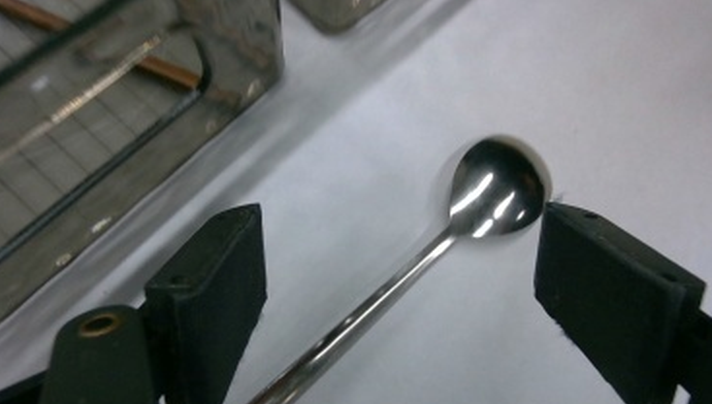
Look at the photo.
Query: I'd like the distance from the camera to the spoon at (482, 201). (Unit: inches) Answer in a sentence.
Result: It's 6.3 inches away.
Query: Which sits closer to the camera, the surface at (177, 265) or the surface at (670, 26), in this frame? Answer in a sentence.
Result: The nearer one is the surface at (177, 265).
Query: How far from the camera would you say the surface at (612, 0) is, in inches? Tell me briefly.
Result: Somewhere near 7.9 inches.
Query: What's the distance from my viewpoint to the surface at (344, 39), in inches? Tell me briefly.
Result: Roughly 7.0 inches from the viewpoint.
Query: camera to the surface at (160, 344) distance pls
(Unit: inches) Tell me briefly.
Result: 2.6 inches from the camera.
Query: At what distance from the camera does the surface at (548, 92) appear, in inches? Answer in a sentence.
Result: The camera is 7.1 inches from the surface at (548, 92).
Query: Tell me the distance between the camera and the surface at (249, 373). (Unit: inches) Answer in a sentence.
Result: It's 5.4 inches away.
